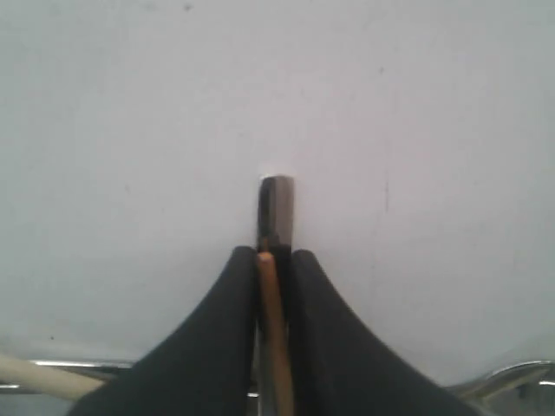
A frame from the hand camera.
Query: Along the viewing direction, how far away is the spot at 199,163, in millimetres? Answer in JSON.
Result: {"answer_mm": 124}
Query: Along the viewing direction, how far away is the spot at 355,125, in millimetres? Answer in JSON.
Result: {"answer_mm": 131}
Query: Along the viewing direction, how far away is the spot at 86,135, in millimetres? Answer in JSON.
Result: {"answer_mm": 117}
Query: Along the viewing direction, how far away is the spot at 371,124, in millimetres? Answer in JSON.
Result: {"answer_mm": 132}
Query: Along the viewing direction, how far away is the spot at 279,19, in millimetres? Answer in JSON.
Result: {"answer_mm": 121}
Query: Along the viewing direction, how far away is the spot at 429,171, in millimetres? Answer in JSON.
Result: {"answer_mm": 138}
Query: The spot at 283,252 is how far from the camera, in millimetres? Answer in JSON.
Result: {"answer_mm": 125}
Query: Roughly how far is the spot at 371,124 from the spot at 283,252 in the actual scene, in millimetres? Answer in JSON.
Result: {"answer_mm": 48}
